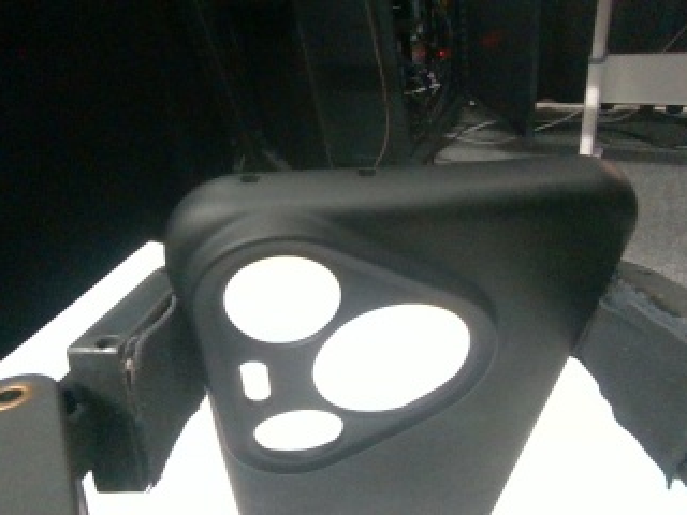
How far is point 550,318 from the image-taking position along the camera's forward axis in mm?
85

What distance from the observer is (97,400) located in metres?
0.069

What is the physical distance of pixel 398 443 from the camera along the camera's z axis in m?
0.096

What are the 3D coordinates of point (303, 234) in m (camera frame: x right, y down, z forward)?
(-0.006, -0.003, 0.070)

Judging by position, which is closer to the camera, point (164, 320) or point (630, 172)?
point (164, 320)

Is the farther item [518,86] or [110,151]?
[518,86]

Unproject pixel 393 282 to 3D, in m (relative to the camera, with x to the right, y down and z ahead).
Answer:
(0.008, 0.004, 0.075)

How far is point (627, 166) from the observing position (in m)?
1.586

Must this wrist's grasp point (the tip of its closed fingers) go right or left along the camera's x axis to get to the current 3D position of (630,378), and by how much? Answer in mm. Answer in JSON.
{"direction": "right", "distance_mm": 39}

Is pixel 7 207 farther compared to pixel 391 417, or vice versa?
pixel 7 207

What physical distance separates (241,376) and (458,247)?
0.044 m

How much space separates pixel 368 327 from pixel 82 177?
126.9cm

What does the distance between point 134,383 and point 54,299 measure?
1252 millimetres

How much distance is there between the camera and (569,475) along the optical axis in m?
0.296

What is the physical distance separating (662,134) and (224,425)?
2.045 m

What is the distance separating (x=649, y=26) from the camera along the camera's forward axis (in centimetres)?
143.5

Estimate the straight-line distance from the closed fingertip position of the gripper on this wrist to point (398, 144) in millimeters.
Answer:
1555

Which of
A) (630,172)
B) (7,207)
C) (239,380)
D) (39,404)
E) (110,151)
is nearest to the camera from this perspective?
(39,404)

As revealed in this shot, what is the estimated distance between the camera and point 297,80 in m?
1.431

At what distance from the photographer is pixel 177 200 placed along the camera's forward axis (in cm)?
142.8

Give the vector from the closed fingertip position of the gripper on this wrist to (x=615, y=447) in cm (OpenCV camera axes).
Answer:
(16.9, 11.9, 19.1)

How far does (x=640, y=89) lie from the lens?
136.8 centimetres

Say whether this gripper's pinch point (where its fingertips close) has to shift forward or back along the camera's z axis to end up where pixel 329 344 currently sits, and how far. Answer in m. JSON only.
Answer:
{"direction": "back", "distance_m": 0.031}

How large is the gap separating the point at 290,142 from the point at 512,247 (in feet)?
5.152

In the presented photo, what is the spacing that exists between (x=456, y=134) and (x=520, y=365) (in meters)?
2.040

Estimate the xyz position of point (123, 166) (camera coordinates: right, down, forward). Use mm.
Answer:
(-587, -244, 1248)

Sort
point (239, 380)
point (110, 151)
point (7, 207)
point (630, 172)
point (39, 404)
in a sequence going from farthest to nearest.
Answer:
point (630, 172)
point (110, 151)
point (7, 207)
point (239, 380)
point (39, 404)
